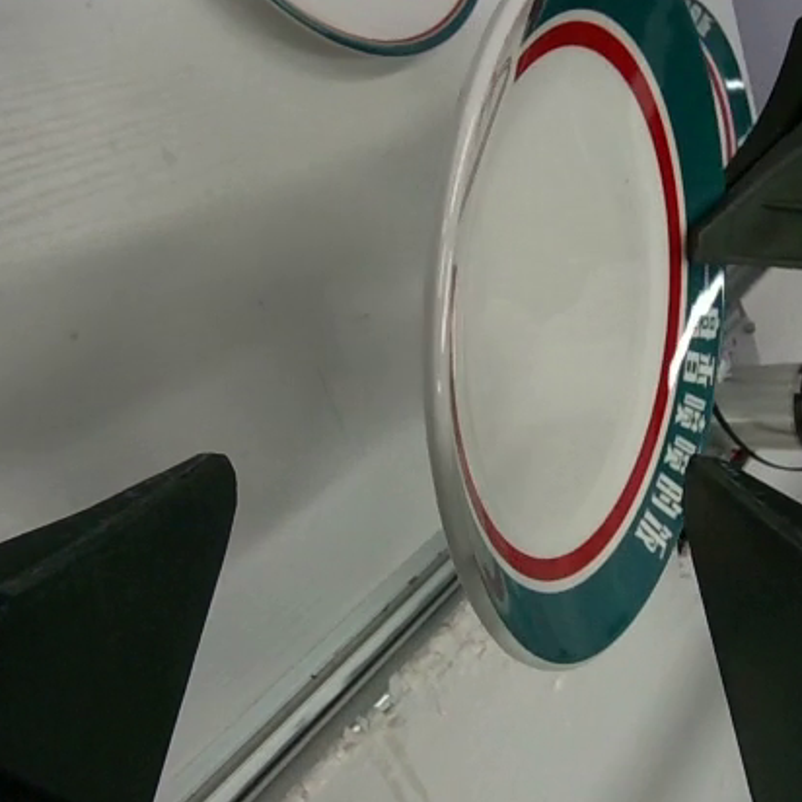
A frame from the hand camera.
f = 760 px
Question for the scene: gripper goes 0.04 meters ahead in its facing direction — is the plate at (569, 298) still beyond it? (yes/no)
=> yes
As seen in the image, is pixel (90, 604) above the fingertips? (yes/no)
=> No.
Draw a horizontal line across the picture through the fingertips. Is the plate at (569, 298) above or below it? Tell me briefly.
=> The plate at (569, 298) appears above the fingertips in the picture.
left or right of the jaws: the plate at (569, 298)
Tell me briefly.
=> The plate at (569, 298) is positioned to the gripper's right.
